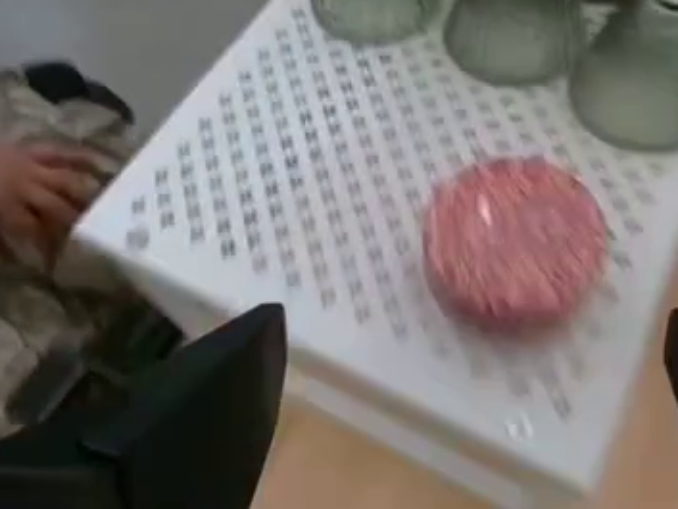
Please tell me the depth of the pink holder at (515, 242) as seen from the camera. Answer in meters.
approximately 0.199 m
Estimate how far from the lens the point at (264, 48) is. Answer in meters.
approximately 0.311 m
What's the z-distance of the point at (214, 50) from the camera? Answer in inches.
approximately 68.7 in
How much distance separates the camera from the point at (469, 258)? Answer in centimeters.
approximately 20.0 cm
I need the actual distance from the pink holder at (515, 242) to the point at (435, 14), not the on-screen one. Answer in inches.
approximately 6.1 in
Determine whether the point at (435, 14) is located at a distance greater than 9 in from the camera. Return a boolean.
true
